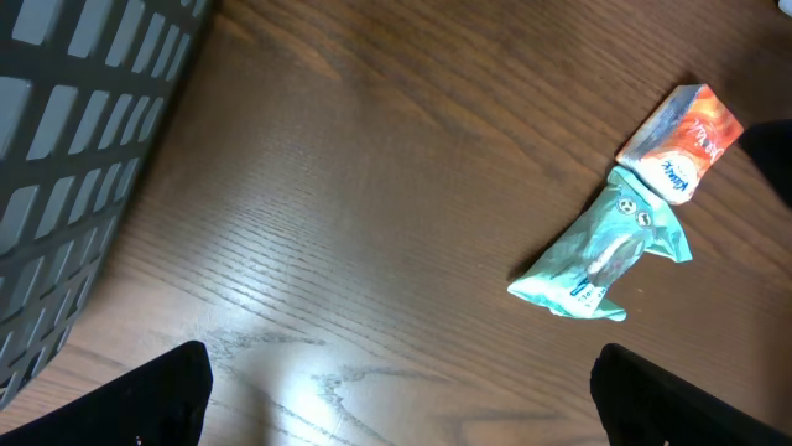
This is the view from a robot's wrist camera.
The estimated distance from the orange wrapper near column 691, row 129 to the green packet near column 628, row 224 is 7.9 centimeters.
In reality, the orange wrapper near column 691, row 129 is 7.3 centimeters wide.
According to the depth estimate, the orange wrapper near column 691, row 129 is 27.8 centimeters from the camera.
